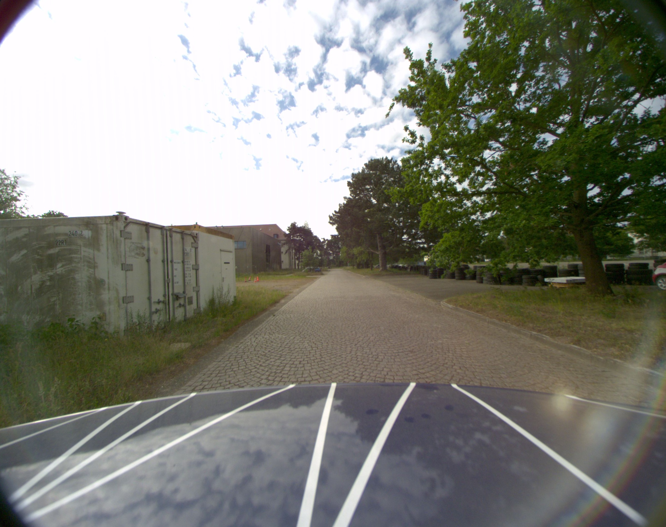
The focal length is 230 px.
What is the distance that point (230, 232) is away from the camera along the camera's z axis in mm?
48945

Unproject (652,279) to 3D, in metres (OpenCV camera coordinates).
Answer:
(13.29, 0.54, 9.77)

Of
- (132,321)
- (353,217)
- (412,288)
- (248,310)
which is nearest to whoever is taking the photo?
(132,321)

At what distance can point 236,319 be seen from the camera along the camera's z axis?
6.74 meters

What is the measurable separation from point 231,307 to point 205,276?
4.12ft

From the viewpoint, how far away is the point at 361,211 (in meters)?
32.0

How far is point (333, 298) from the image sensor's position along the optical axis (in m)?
11.6

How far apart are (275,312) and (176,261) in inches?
143

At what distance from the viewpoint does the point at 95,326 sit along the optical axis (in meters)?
4.41

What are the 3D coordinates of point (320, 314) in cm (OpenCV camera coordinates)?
(-47, 164, 802)

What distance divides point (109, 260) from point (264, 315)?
4.36 meters

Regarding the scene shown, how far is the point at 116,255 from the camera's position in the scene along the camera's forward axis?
4.42 m

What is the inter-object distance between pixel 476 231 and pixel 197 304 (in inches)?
385

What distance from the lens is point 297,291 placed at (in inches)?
589

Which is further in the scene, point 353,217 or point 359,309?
point 353,217

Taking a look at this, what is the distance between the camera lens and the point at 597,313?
19.1 ft

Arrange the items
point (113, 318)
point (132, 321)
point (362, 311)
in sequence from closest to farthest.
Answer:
point (113, 318) < point (132, 321) < point (362, 311)

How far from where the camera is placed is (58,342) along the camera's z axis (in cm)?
387

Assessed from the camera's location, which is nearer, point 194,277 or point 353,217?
point 194,277

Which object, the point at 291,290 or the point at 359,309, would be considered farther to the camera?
the point at 291,290

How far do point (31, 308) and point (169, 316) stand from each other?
7.19ft

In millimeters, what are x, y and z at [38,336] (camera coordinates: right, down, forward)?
(-5569, 1317, 4407)

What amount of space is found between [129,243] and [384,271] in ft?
97.1
